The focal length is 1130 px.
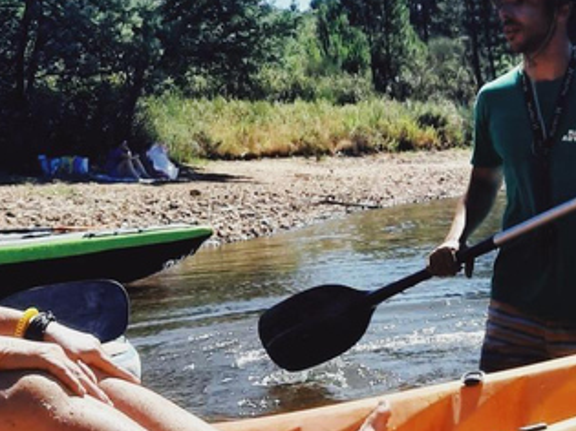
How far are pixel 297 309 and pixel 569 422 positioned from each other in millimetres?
2004

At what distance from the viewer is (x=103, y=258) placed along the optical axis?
29.4ft

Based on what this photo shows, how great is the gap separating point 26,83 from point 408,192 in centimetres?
714

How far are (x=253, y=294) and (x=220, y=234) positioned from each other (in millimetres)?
4747

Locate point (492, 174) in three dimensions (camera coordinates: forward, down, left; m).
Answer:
(3.85, -0.14, -0.70)

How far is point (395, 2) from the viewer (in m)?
38.8

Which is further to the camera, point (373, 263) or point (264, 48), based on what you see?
point (264, 48)

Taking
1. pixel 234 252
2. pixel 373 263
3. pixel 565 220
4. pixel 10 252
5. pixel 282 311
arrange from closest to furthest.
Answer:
pixel 565 220 → pixel 282 311 → pixel 10 252 → pixel 373 263 → pixel 234 252

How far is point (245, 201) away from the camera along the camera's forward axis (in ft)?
53.7

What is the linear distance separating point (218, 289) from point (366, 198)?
329 inches

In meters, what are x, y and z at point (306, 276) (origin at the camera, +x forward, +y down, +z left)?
(10.04, 0.54, -0.16)

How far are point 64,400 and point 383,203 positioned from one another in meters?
15.6

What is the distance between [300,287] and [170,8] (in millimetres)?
13876

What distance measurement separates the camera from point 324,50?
35.3 meters

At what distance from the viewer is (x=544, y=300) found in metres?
3.48

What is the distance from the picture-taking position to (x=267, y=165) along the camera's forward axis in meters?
21.6

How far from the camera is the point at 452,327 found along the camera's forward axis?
7523 millimetres

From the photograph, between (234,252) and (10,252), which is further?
(234,252)

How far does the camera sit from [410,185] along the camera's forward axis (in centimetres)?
1959

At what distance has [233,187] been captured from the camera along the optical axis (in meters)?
17.7

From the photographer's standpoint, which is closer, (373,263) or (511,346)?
(511,346)

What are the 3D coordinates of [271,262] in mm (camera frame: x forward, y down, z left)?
(11310, 460, 160)

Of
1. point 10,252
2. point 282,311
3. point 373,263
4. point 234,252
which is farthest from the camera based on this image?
point 234,252
